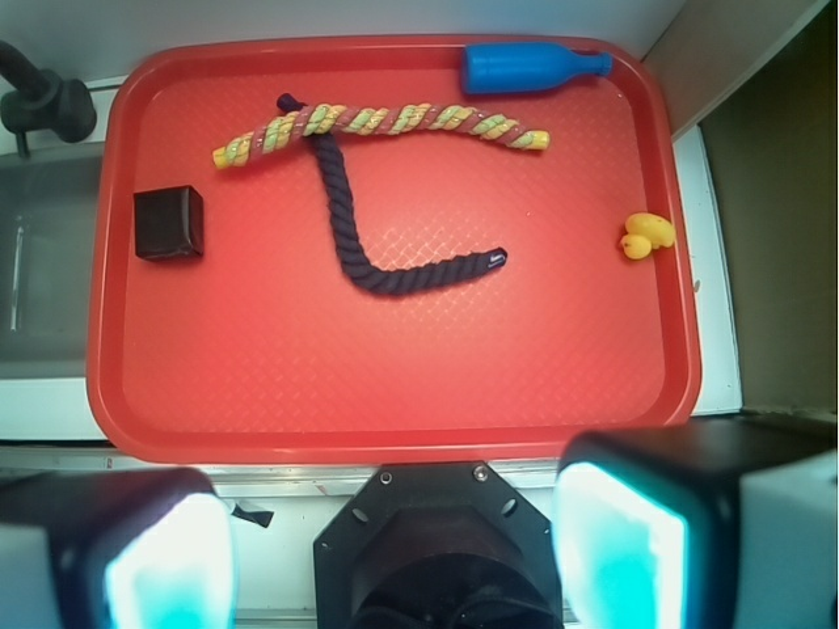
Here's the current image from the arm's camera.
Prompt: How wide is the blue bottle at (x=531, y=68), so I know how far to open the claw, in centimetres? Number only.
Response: 3.4

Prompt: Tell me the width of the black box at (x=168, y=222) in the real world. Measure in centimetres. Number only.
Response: 4.3

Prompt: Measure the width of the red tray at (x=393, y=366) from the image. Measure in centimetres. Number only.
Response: 40.8

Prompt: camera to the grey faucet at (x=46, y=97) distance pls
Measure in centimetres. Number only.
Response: 27.7

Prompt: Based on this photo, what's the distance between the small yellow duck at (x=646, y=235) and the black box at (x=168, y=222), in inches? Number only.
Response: 12.8

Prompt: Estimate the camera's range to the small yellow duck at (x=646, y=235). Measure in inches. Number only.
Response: 11.6

